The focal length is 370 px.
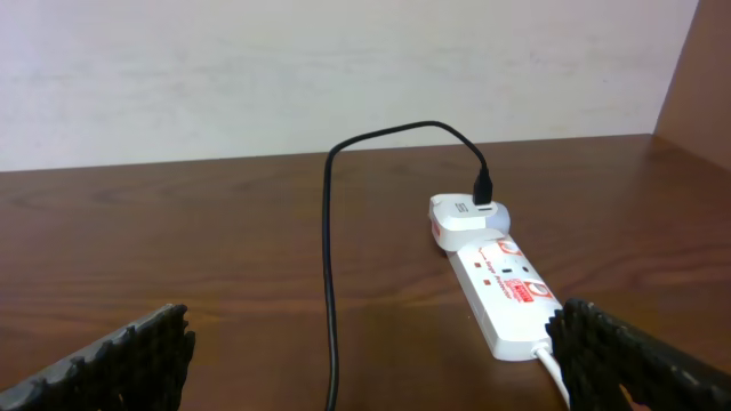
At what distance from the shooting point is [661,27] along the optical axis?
0.565m

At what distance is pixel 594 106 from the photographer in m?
0.623

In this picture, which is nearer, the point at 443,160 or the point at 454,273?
the point at 454,273

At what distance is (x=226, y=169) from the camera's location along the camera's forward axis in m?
0.579

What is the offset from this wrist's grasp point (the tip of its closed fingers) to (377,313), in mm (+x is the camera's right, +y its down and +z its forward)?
(13, 58, 221)

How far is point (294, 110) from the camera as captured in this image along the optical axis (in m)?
0.583

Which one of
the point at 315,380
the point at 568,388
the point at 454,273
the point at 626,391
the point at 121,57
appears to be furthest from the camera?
the point at 121,57

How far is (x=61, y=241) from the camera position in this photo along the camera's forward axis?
434 mm

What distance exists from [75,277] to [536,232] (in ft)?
1.596

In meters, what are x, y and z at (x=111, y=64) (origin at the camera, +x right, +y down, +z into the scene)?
(-0.360, -0.200, 0.526)

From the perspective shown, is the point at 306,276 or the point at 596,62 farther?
the point at 596,62

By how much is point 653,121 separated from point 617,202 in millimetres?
322

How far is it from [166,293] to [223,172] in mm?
261

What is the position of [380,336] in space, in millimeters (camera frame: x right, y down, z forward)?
(15, 105, 294)

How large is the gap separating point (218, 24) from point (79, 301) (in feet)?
1.269

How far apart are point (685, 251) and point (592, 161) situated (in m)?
0.209

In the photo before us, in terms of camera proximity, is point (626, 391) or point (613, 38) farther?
point (613, 38)

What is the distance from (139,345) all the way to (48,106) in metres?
0.658

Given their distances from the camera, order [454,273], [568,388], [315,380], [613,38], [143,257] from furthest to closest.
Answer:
[613,38] > [143,257] > [454,273] > [315,380] > [568,388]

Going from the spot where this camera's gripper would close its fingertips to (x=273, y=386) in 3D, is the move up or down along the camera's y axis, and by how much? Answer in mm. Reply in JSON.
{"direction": "down", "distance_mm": 95}

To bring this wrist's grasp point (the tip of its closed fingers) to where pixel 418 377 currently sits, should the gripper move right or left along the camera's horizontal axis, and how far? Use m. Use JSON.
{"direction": "right", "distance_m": 0.040}

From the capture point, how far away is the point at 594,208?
437 mm

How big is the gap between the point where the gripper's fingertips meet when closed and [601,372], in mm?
53

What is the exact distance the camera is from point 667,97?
617 mm

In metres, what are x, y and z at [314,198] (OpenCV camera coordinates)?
(-0.062, -0.007, 0.490)

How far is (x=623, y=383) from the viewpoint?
7.0cm

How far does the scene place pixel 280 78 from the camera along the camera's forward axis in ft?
1.828
